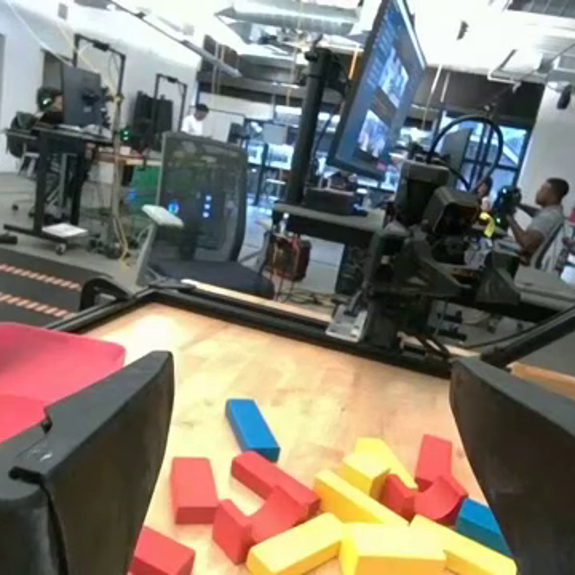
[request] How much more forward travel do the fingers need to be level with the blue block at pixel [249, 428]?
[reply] 311 mm.
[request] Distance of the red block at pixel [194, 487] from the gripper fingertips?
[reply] 311 mm.
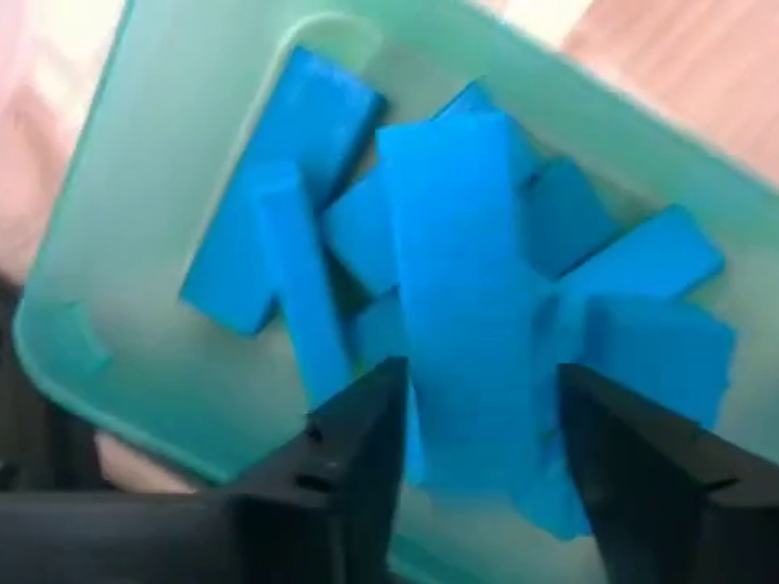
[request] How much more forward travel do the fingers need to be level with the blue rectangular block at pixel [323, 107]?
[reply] 71 mm.
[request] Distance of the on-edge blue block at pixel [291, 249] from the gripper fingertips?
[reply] 72 mm.
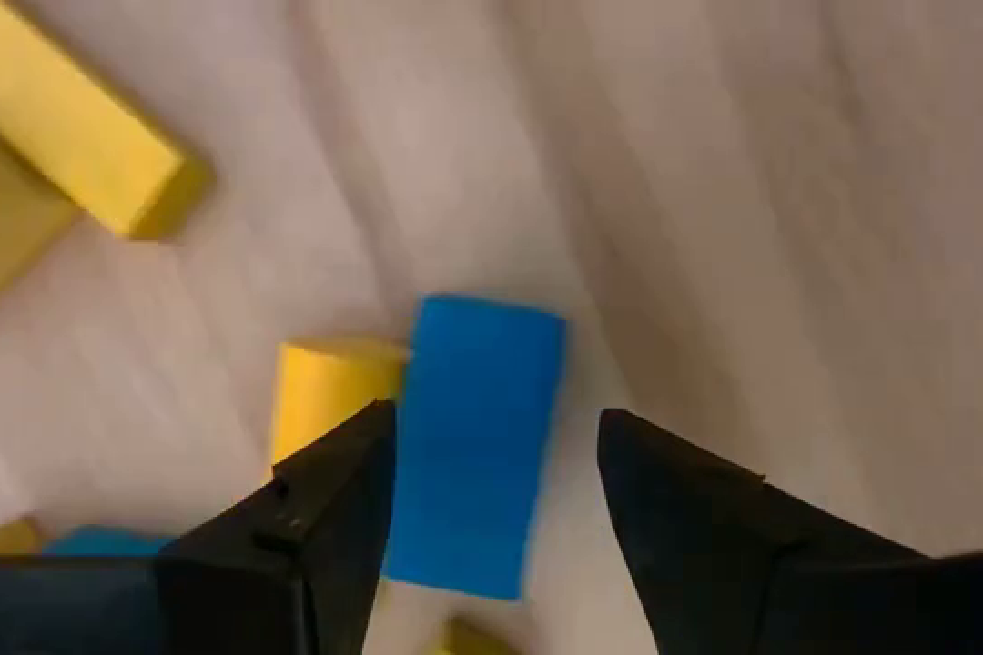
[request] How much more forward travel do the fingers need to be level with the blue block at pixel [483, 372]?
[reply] 11 mm.
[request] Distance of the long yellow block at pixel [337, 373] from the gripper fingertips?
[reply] 37 mm.
